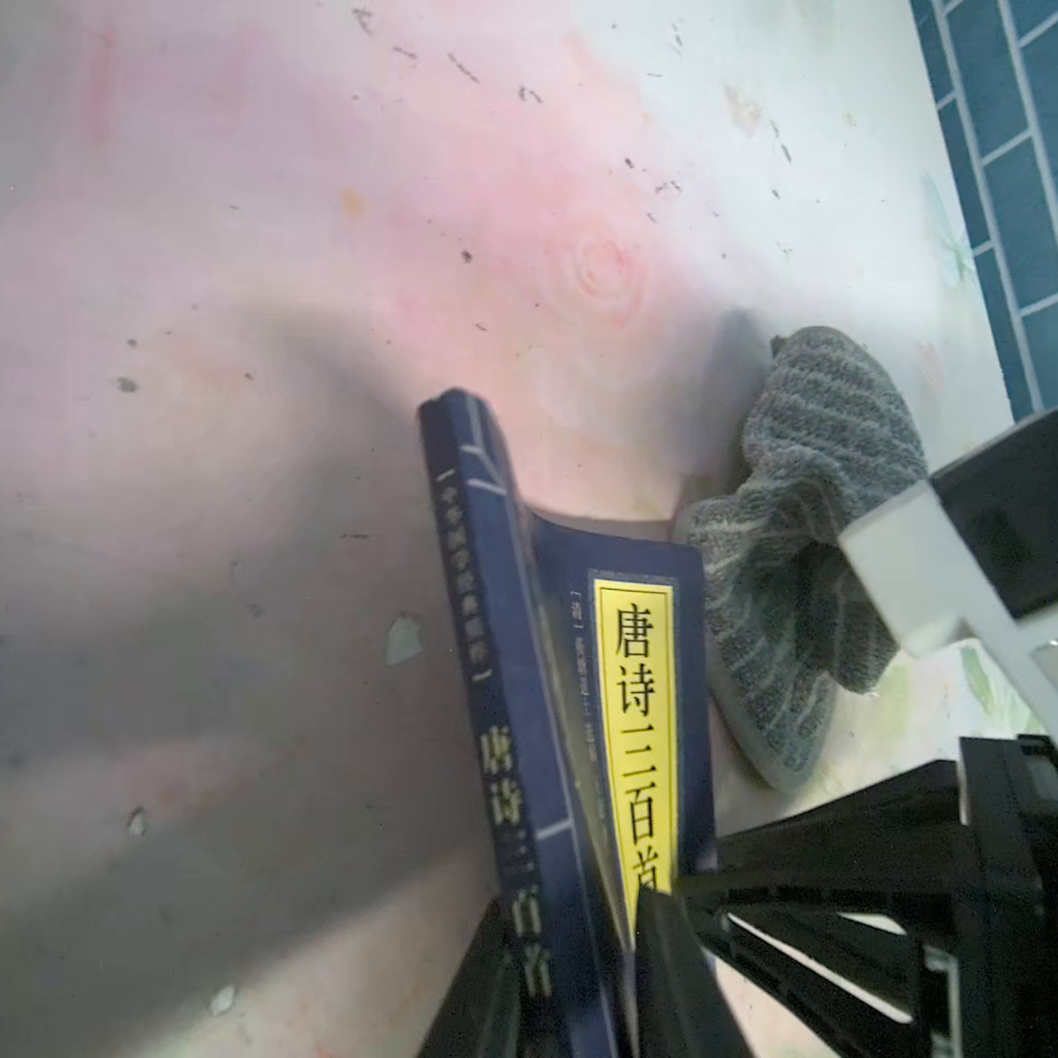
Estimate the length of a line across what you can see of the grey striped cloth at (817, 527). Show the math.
True size: about 12.4 cm
Edges: (722, 709), (893, 385)
Size in pixels = sqrt((893 - 722)^2 + (709 - 385)^2) = 366 px
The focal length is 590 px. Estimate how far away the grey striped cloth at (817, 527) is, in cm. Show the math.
Distance from the camera = focal length * true size / size in pixels = 590 * 12.4 / 366 = 20.0 cm
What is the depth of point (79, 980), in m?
0.097
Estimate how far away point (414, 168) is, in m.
0.158
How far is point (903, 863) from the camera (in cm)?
13.5
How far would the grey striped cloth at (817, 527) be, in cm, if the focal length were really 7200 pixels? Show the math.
Distance from the camera = focal length * true size / size in pixels = 7200 * 12.4 / 366 = 243.9 cm
